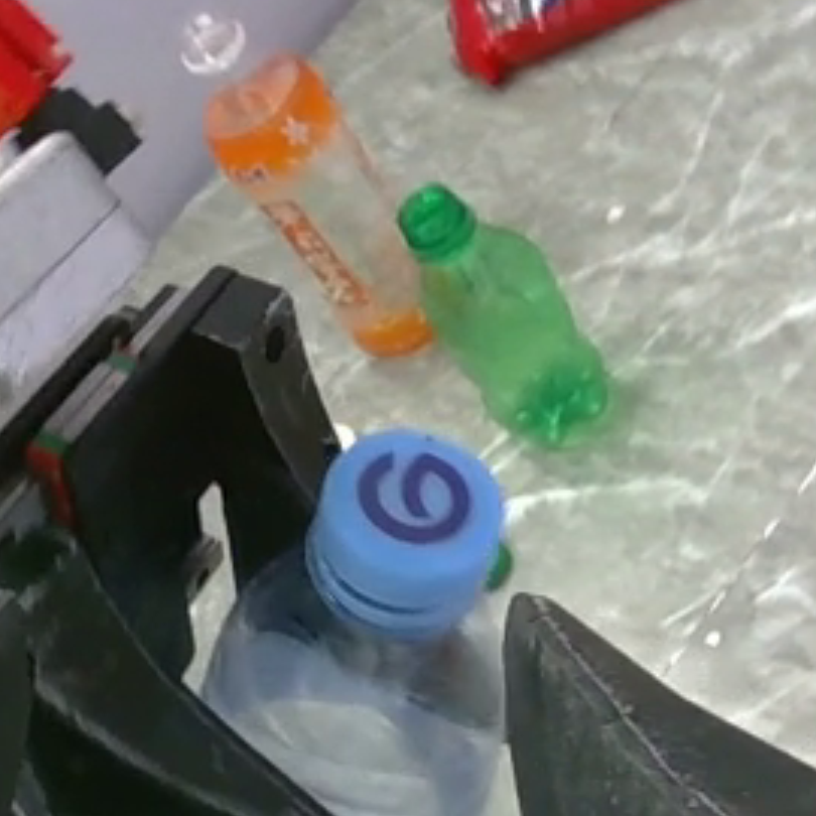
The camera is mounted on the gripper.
If a gradient fades the image to black at its top edge, which of the green cap at (439, 225) or the blue cap at (406, 536) would be dimmed more?
the green cap
Hauling the orange bottle at (285, 143) over to the green bottle at (494, 300), which side of the orange bottle at (285, 143) is the leading side, right or left?
right
If y increases upward from the bottom of the image, is the y of the green cap at (439, 225) minus the y of the blue cap at (406, 536) positive or negative?
positive
Which would survive longer if the image were gradually cropped from the left: the green bottle at (494, 300) or the orange bottle at (285, 143)?
the green bottle
Would a sleeve tailored to the orange bottle at (285, 143) be too loose on the blue cap at (406, 536)?
yes
